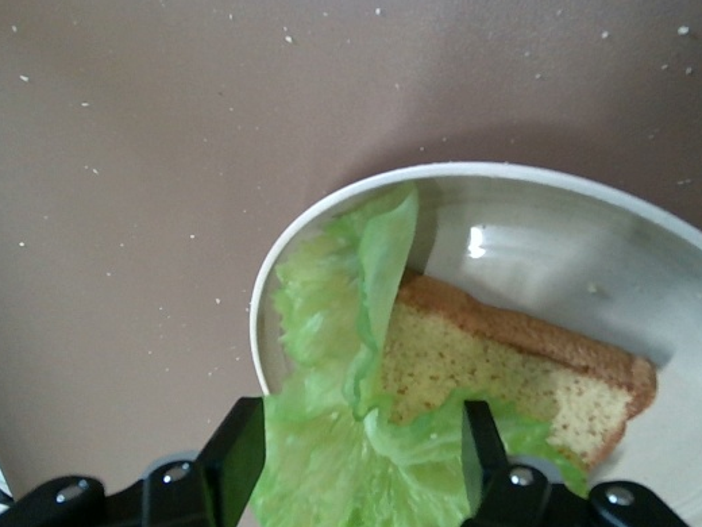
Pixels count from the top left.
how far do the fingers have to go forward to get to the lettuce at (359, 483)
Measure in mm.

11

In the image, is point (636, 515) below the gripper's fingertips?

Yes.

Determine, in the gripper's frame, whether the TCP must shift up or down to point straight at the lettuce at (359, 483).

down

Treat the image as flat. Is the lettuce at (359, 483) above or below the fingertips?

Below.

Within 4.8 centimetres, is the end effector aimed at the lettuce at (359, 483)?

Yes.

